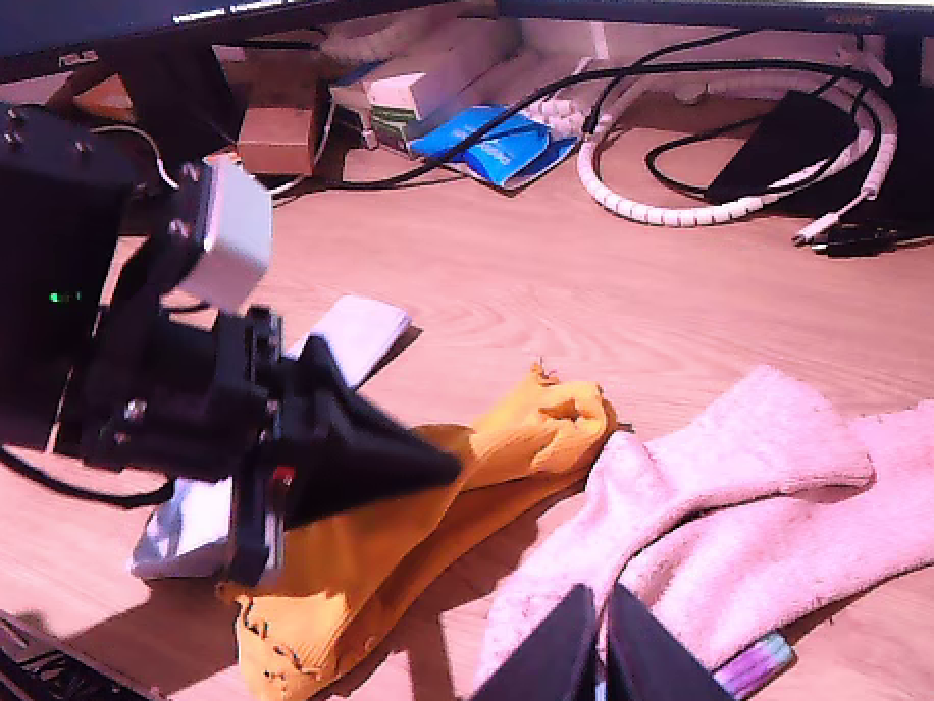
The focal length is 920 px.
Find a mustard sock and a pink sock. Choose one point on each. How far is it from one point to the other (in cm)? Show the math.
Mustard sock: pixel (359, 565), depth ≈ 41.2 cm
Pink sock: pixel (771, 439), depth ≈ 43.1 cm
Gap across the image ≈ 19.6 cm
Depth gap = 43.1 - 41.2 = 1.9 cm
Distance = √(gap across the image² + depth gap²) = √(19.6² + 1.9²) = 19.7 cm
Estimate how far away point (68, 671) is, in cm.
108.8
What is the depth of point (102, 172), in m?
0.304
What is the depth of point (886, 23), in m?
0.545
